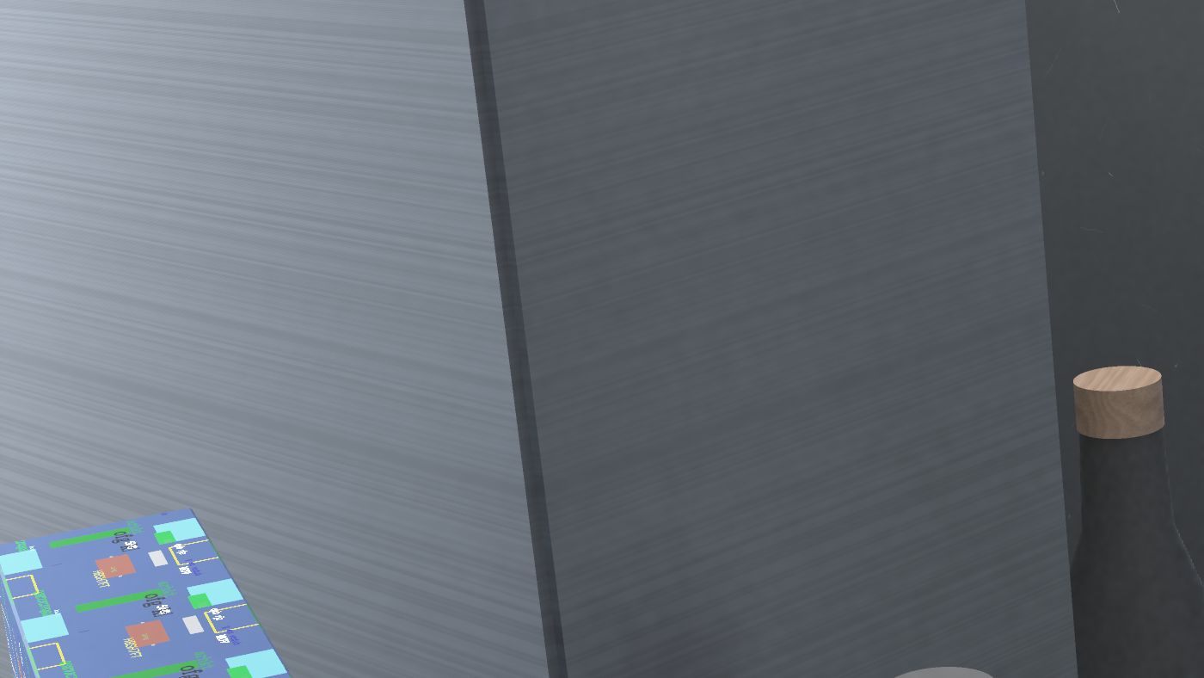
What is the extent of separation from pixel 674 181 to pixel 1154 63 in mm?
671

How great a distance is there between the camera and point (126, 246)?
878 mm

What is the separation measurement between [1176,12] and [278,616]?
66.0 centimetres

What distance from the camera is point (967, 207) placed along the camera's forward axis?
32.85 inches

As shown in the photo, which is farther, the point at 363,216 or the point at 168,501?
the point at 168,501

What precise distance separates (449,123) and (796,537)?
6.20 inches

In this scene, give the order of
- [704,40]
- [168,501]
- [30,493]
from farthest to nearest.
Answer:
[30,493], [168,501], [704,40]

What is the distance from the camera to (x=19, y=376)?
0.95 metres

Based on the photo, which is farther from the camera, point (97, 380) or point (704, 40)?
point (97, 380)

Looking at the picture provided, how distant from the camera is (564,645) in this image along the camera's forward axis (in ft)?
2.50

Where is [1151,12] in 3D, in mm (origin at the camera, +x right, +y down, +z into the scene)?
(254, -151, 1379)

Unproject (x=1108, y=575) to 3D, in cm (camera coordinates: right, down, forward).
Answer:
(17.4, 8.1, 102.4)

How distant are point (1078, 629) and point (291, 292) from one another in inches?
13.78

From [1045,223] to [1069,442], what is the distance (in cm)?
11.2

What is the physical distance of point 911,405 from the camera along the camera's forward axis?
32.68 inches

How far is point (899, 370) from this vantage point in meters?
0.82

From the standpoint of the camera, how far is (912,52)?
0.81 metres

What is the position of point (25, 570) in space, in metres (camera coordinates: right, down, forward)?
(-0.143, 0.058, 0.742)

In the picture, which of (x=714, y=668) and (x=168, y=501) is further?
(x=168, y=501)

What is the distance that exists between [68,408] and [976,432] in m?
0.29

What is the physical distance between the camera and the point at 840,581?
2.694 feet

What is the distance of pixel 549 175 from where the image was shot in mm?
738

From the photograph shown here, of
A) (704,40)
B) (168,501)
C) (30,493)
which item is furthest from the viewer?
(30,493)
